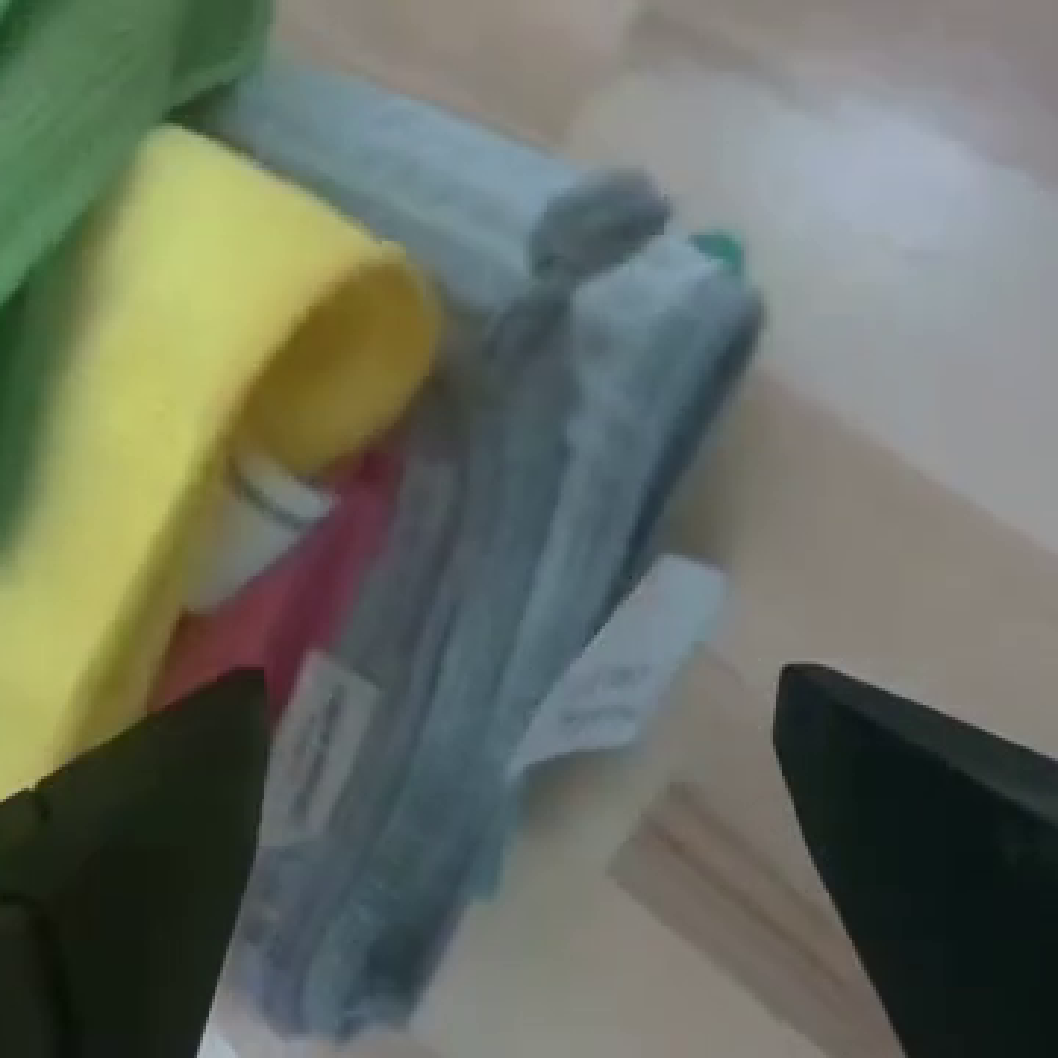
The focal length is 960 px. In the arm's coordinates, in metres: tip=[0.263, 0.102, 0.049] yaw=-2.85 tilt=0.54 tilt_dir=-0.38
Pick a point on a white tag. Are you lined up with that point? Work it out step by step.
White tag: pixel (601, 703)
Going straight down, the gripper lands at: (569, 671)
Offset right in the picture ≈ -0.004 m
Offset up in the picture ≈ -0.010 m
Picture right, in the arm's axes = (cos(yaw), sin(yaw)) = (cos(-2.85), sin(-2.85)) = (-0.958, -0.287)
Picture up, in the arm's axes = (-sin(yaw), cos(yaw)) = (0.287, -0.958)
Move = offset right × picture right + offset up × picture up = -0.004 × (-0.958, -0.287) + (-0.010) × (0.287, -0.958) = (0.001, 0.011) m
Target = tip + move = (0.263, 0.102) + (0.001, 0.011) = (0.264, 0.113) m
Length of the move = √(0.001² + 0.011²) = 0.011 m
Lined up (within 0.02 m)? 0.011 < 0.02, so yes
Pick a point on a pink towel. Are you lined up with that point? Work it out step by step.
Pink towel: pixel (274, 621)
Going straight down, the gripper lands at: (569, 671)
Offset right in the picture ≈ -0.030 m
Offset up in the picture ≈ 0.007 m
Picture right, in the arm's axes = (cos(yaw), sin(yaw)) = (cos(-2.85), sin(-2.85)) = (-0.958, -0.287)
Picture up, in the arm's axes = (-sin(yaw), cos(yaw)) = (0.287, -0.958)
Move = offset right × picture right + offset up × picture up = -0.030 × (-0.958, -0.287) + 0.007 × (0.287, -0.958) = (0.031, 0.002) m
Target = tip + move = (0.263, 0.102) + (0.031, 0.002) = (0.294, 0.104) m
Length of the move = √(0.031² + 0.002²) = 0.031 m
Lined up (within 0.02 m)? 0.031 ≥ 0.02, so no
